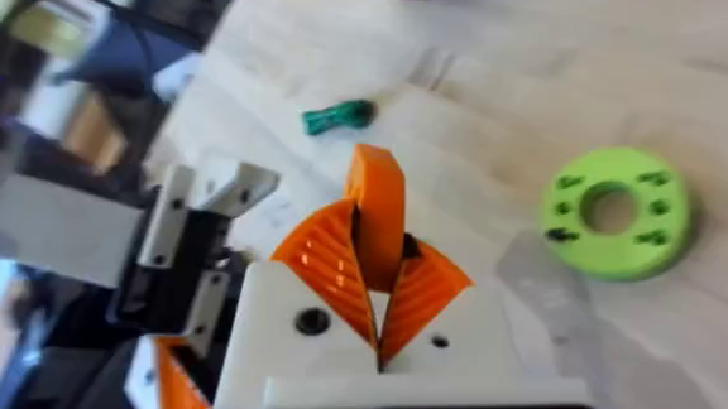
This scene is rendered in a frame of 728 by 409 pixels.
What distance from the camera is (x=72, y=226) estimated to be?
1.008 feet

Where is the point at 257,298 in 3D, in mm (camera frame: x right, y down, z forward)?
(-34, 30, 147)

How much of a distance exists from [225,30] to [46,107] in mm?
1712

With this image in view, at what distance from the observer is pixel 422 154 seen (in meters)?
0.443

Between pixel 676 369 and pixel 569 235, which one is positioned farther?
pixel 569 235

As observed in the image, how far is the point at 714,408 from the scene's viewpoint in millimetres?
244

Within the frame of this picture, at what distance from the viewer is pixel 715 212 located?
27.2 centimetres

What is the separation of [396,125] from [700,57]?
0.260m

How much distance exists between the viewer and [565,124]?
14.00 inches

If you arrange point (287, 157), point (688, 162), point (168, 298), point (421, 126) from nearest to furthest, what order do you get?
point (688, 162) < point (168, 298) < point (421, 126) < point (287, 157)

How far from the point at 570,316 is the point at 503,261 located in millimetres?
63

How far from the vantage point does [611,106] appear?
336 mm

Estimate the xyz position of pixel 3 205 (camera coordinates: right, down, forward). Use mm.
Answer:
(-221, 0, 287)

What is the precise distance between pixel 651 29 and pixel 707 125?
0.090 meters

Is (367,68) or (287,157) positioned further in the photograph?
(287,157)

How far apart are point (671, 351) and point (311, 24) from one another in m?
0.580

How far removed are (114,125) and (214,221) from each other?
1.285 metres

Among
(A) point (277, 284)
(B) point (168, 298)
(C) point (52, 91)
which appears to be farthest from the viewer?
(C) point (52, 91)

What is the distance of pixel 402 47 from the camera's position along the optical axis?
1.685ft

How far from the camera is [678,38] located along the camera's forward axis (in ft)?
1.052

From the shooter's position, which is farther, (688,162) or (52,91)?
(52,91)

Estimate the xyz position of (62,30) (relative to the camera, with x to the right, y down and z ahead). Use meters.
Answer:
(-1.327, -0.767, 2.054)

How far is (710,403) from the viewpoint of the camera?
0.806 feet
